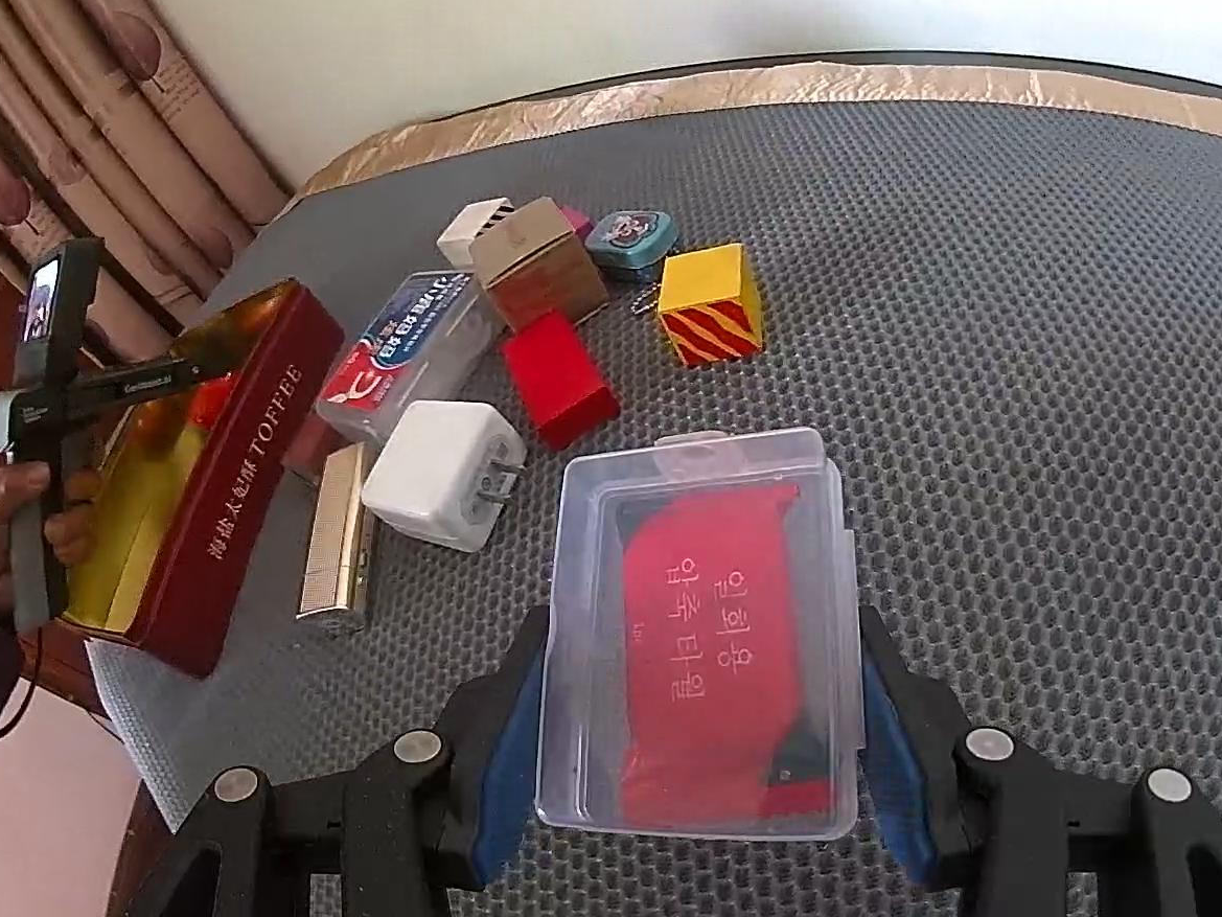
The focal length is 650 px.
Suppose this photo were printed on window glass so it reads correctly from indoors. Seen from outdoors, is the white plug to the left or right of the yellow cube @ <713, 306>?
A) right
B) left
A) right
Counting pixel columns from the left edge, does the yellow cube @ <713, 306> sit in a higher-numbered column than the white plug?
A) yes
B) no
A) yes
